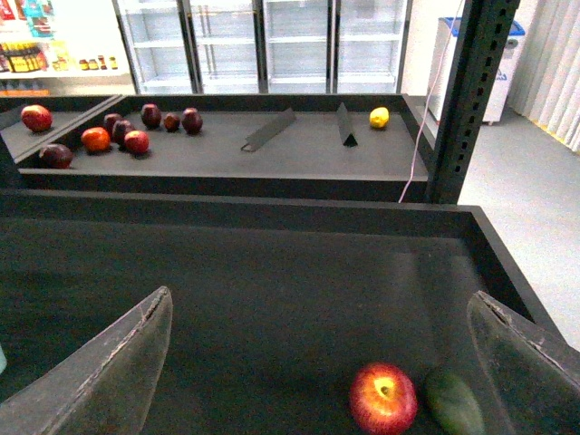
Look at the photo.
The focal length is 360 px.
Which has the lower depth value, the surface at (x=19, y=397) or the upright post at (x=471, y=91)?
the surface at (x=19, y=397)
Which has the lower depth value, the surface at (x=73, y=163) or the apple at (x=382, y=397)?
the apple at (x=382, y=397)
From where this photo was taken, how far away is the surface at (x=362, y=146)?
about 117.6 centimetres
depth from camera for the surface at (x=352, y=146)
about 117.8 centimetres
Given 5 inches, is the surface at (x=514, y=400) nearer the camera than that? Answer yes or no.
yes
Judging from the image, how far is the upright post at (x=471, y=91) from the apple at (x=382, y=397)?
about 51.6 centimetres
